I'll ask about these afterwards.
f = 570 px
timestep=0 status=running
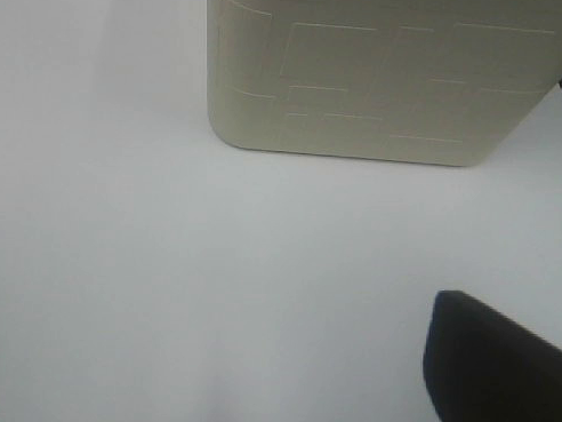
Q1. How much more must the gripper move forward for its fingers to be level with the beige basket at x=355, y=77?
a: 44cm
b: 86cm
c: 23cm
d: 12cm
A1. c

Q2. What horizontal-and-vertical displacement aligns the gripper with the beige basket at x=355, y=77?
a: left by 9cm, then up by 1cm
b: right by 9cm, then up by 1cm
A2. b

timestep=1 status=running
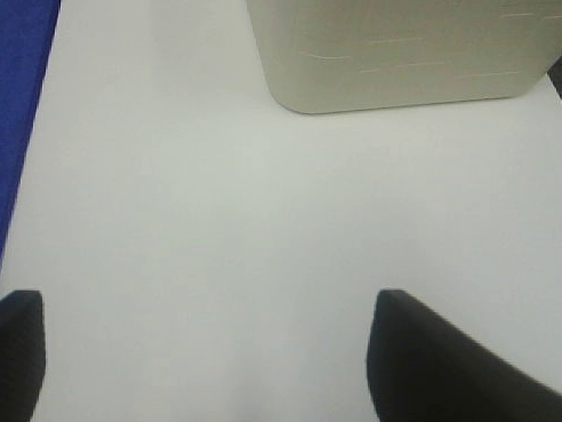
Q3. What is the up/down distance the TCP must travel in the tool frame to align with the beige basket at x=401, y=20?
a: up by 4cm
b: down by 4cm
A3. a

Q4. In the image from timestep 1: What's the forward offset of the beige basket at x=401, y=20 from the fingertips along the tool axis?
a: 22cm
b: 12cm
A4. a

